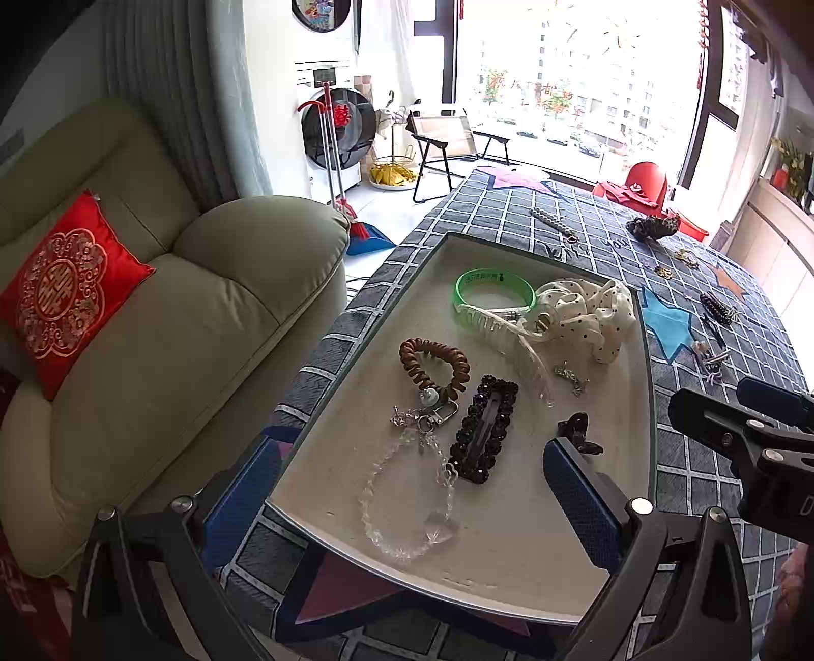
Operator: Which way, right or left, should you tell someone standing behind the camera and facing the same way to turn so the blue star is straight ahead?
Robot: Right
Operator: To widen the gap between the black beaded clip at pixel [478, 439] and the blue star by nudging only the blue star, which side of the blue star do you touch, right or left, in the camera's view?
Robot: Left
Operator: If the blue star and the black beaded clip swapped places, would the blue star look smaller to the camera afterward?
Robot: No
